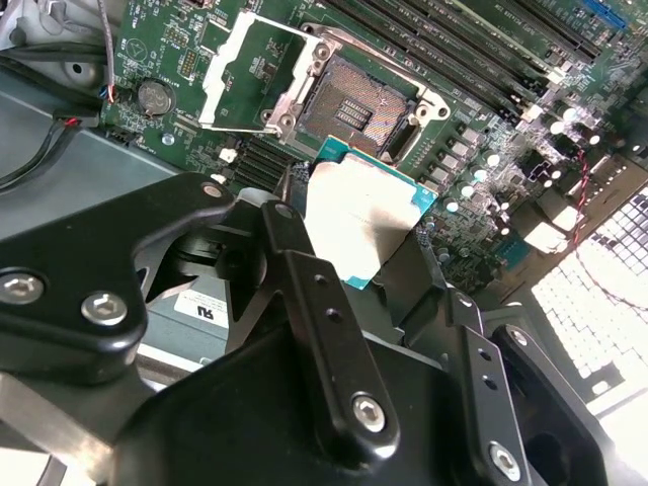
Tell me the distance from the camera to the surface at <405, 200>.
About 0.145 m from the camera.
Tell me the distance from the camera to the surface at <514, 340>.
About 0.112 m from the camera.
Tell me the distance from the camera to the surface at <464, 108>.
About 0.247 m from the camera.
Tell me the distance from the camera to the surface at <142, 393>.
About 0.062 m from the camera.
